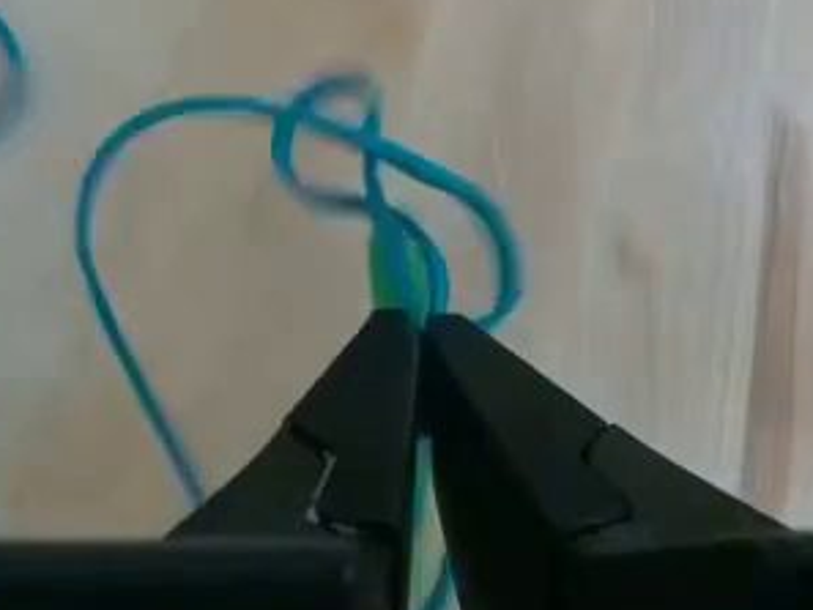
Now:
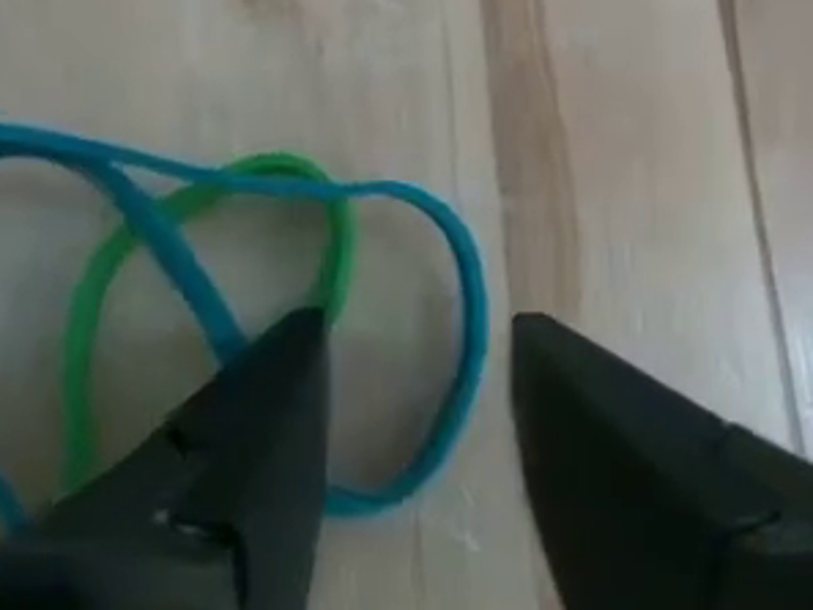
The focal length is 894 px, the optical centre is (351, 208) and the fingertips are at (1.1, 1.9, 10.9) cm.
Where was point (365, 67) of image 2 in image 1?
[682, 319]
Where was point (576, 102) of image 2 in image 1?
[806, 370]
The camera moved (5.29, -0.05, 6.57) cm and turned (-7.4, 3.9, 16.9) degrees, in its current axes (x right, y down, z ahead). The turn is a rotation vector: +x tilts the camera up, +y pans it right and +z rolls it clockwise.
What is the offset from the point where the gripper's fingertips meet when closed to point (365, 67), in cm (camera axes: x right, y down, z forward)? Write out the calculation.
Match in image 1: (682, 319)
Lens distortion: small
With the camera's turn undone = (682, 319) rotated by (7.4, -3.9, -16.9) degrees = (616, 114)
Parallax in x = 616 - 365 = 251 px
Pixels from centre = 616 - 351 = 265 px
Depth = (focal length · move right - pixels from centre · move ahead) / parallax = (894 · 5.29 - 265 · 6.57) / 251 = (4729.26 - 1741.05) / 251 = 2988.21 / 251 = 11.9 cm
Right of the camera = (x - centre x) · depth / focal length = (365 - 351) · 11.9 / 894 = 0.2 cm
Down from the camera = (y - centre y) · depth / focal length = (67 - 208) · 11.9 / 894 = -1.9 cm
From the fingertips = (right, down, depth) - fingertips = (0.2, -1.9, 11.9) - (1.1, 1.9, 10.9) = (-0.9, -3.8, 1.0) cm
Would the fingertips close on that exact spot? no
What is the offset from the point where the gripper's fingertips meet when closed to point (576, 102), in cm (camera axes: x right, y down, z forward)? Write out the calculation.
Match in image 1: (806, 370)
Lens distortion: small
With the camera's turn undone = (806, 370) rotated by (7.4, -3.9, -16.9) degrees = (740, 127)
Parallax in x = 740 - 576 = 164 px
Pixels from centre = 740 - 351 = 389 px
Depth = (focal length · move right - pixels from centre · move ahead) / parallax = (894 · 5.29 - 389 · 6.57) / 164 = (4729.26 - 2555.73) / 164 = 2173.53 / 164 = 13.3 cm
Right of the camera = (x - centre x) · depth / focal length = (576 - 351) · 13.3 / 894 = 3.3 cm
Down from the camera = (y - centre y) · depth / focal length = (102 - 208) · 13.3 / 894 = -1.6 cm
From the fingertips = (right, down, depth) - fingertips = (3.3, -1.6, 13.3) - (1.1, 1.9, 10.9) = (2.2, -3.5, 2.4) cm
Would the fingertips close on that exact spot? no
